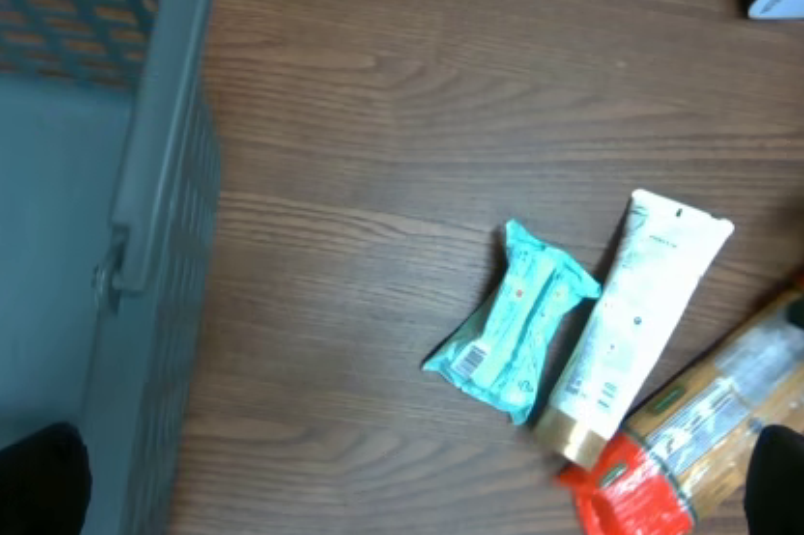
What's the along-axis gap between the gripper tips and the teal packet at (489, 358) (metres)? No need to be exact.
0.29 metres along the approach axis.
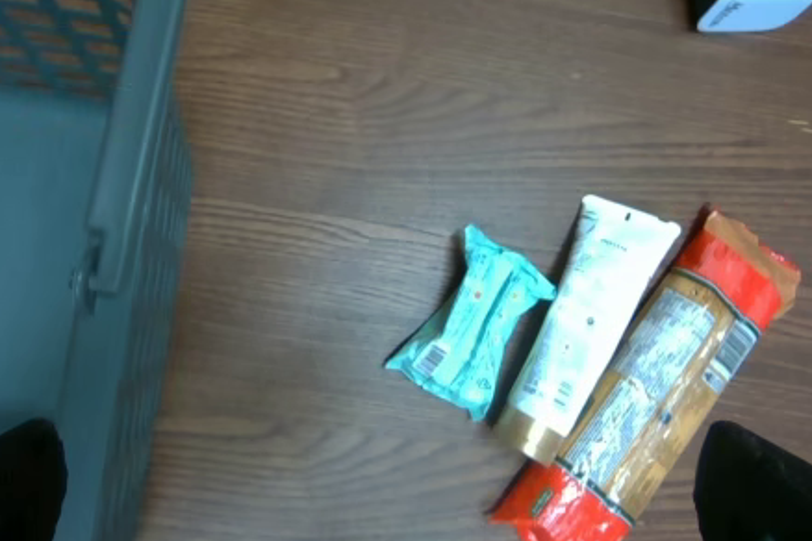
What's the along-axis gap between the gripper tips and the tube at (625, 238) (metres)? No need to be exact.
0.35 metres along the approach axis.
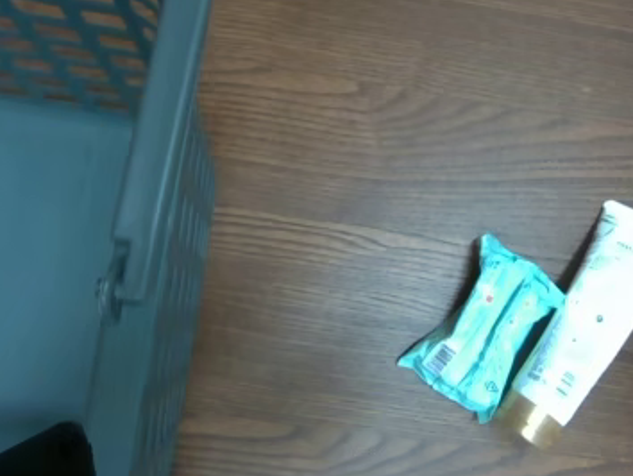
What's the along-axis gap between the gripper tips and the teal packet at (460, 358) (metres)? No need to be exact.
0.29 metres along the approach axis.
